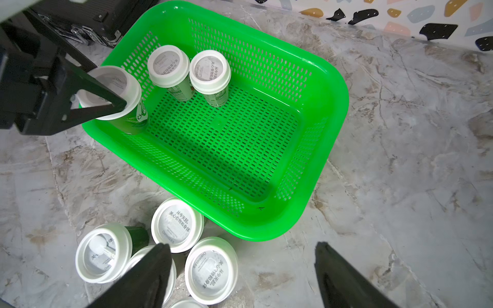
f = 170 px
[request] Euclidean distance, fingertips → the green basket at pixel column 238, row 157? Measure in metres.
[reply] roughly 0.237 m
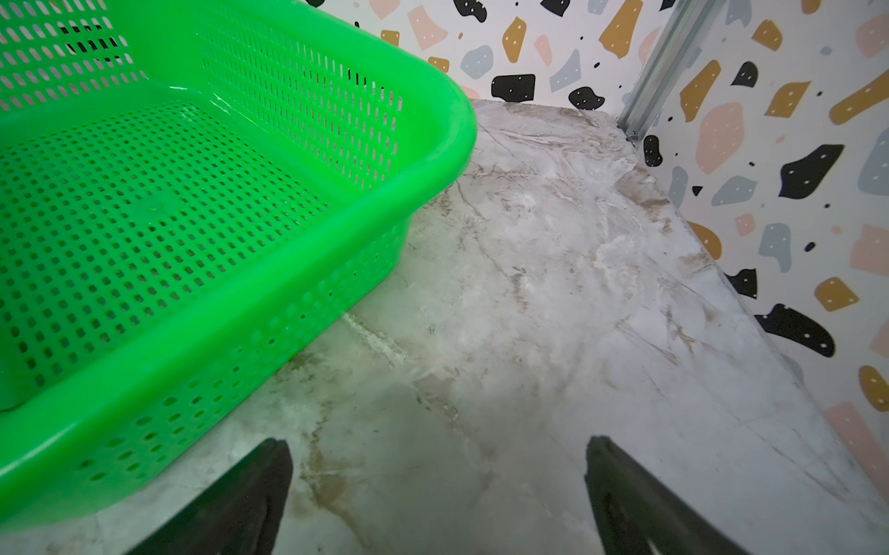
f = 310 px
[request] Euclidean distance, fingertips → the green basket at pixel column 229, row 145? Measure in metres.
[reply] roughly 0.285 m
